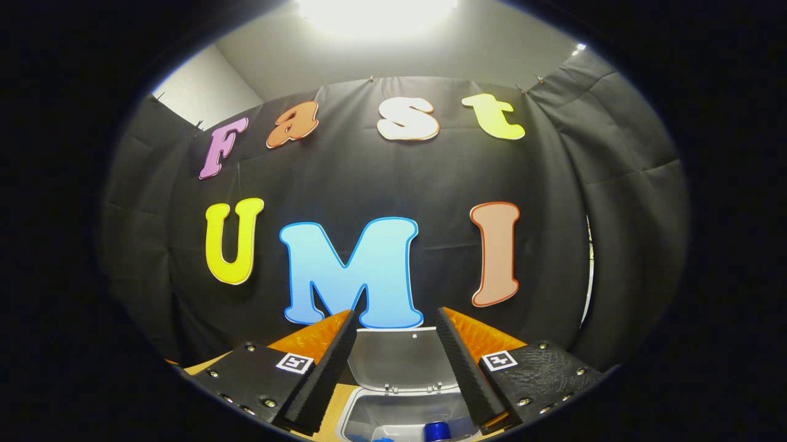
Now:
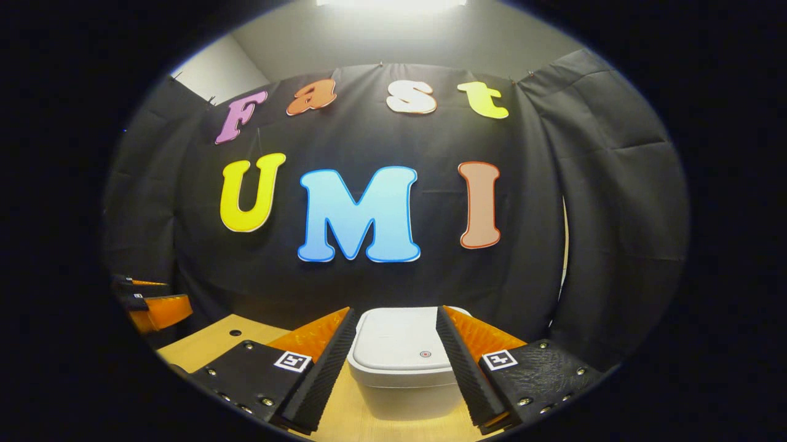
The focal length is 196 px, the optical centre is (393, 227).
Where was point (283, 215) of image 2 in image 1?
[267, 269]
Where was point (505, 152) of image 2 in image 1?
[524, 182]
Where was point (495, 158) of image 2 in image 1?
[513, 192]
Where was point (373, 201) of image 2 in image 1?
[364, 263]
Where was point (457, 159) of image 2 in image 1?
[467, 198]
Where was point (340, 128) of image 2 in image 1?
[323, 165]
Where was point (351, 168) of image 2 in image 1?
[337, 219]
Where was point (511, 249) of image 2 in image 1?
[530, 298]
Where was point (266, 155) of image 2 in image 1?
[244, 199]
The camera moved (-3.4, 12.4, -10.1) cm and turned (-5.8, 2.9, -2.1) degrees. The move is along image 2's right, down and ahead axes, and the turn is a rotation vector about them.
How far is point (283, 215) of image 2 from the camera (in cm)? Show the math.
Same point in image 1: (267, 269)
Lens distortion: too large to triangulate
Depth by eye: about 54.2 cm
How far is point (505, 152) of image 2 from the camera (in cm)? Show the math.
Same point in image 1: (524, 182)
Lens distortion: too large to triangulate
Depth by eye: about 57.8 cm
